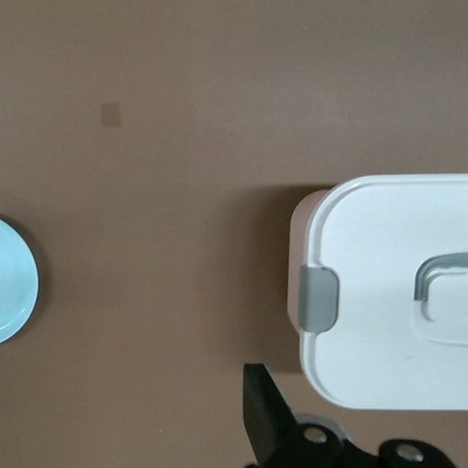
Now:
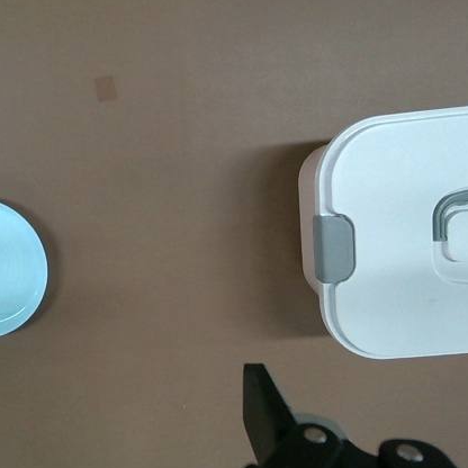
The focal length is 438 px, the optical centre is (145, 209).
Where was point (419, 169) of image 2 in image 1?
[406, 230]
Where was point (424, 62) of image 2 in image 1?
[422, 118]
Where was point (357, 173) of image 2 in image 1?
[347, 229]
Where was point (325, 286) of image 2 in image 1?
[307, 334]
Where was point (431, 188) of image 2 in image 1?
[417, 250]
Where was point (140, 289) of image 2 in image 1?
[127, 313]
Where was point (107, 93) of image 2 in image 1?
[112, 120]
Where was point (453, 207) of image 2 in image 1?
[437, 269]
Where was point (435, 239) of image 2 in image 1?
[416, 298]
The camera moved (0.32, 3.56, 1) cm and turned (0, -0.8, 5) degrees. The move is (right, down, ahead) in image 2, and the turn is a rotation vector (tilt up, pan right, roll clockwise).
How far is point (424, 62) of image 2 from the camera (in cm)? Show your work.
In image 1: (422, 118)
Lens distortion: small
With the camera's turn undone = (422, 118) rotated by (0, 0.8, -5) degrees = (422, 93)
Disparity in y = 93 - 62 = 31 px
Pixels from centre = 93 - 209 = -116 px
Depth = (focal length * move down - pixels from centre * move ahead) / disparity = (438 * 3.56 - (-116) * 1) / 31 = (1559.28 - (-116)) / 31 = 1675.28 / 31 = 54.0 cm
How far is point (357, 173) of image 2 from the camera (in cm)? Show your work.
In image 1: (347, 229)
Lens distortion: small
With the camera's turn undone = (347, 229) rotated by (0, 0.8, -5) degrees = (355, 211)
Disparity in y = 211 - 173 = 38 px
Pixels from centre = 211 - 209 = 2 px
Depth = (focal length * move down - pixels from centre * move ahead) / disparity = (438 * 3.56 - 2 * 1) / 38 = (1559.28 - 2) / 38 = 1557.28 / 38 = 41.0 cm
